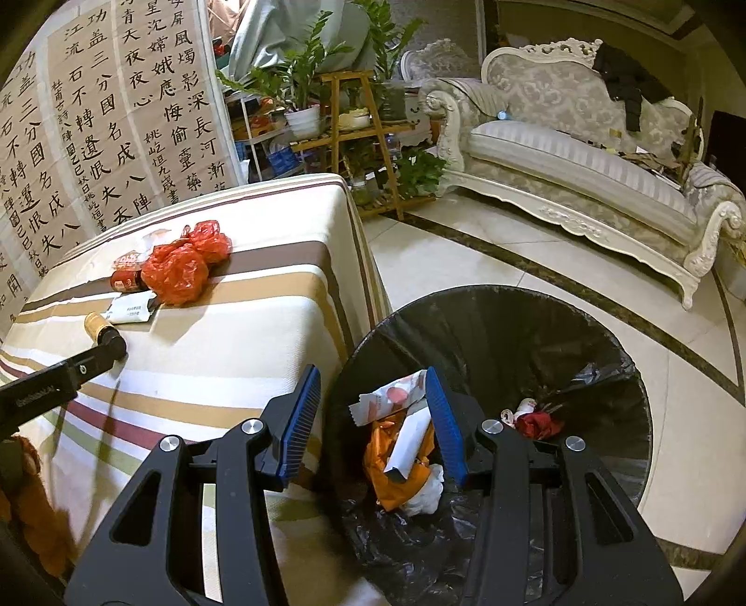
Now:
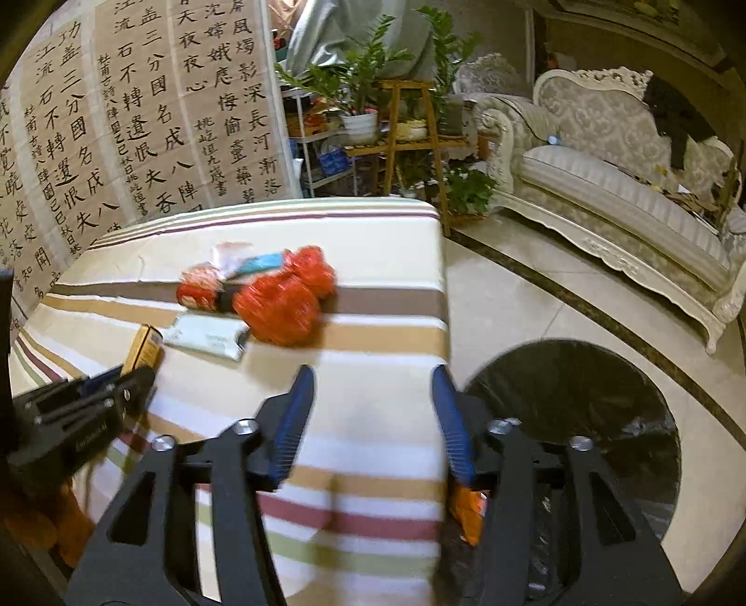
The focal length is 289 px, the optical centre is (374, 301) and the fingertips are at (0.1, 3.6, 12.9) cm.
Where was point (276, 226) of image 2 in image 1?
[198, 215]
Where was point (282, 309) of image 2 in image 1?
[172, 270]
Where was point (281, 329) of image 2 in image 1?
[172, 287]
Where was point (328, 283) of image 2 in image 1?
[220, 248]
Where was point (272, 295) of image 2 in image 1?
[164, 260]
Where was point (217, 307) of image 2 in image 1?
[138, 285]
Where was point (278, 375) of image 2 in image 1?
[173, 330]
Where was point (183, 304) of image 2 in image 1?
[117, 290]
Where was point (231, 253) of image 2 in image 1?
[153, 239]
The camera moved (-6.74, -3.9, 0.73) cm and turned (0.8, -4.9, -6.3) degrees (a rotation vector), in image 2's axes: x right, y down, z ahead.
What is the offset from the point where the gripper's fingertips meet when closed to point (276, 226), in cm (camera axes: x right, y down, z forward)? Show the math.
Match in image 1: (198, 215)
Lens distortion: too large to triangulate
Depth ≈ 31.7 cm
Right of the camera ≈ -11.5 cm
Down from the camera ≈ -8.8 cm
Offset = (right, down, depth) - fingertips = (-11.5, -8.8, 31.7) - (0.1, 3.6, 12.9) = (-11.6, -12.4, 18.8) cm
Between the fingers? no
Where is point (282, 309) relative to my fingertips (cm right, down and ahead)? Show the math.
Match in image 1: (172, 270)
Lens distortion: too large to triangulate
Depth ≈ 16.7 cm
Right of the camera ≈ -5.5 cm
Down from the camera ≈ 0.5 cm
Offset = (right, down, depth) - fingertips = (-5.5, 0.5, 16.7) - (0.1, 3.6, 12.9) = (-5.6, -3.1, 3.8) cm
Between the fingers? no
